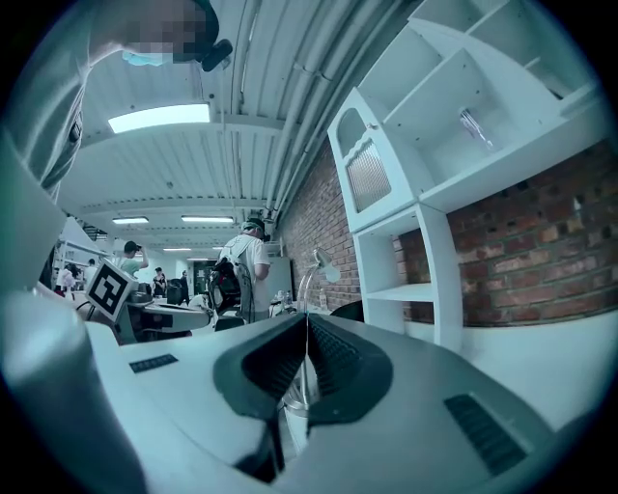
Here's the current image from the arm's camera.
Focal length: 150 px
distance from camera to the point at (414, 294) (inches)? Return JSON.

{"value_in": 14}

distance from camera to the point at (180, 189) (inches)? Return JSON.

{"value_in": 86}

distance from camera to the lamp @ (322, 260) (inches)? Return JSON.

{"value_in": 17}

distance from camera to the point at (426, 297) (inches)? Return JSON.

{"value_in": 12}

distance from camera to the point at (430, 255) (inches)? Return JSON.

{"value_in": 12}

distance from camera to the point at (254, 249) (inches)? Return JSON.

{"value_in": 42}

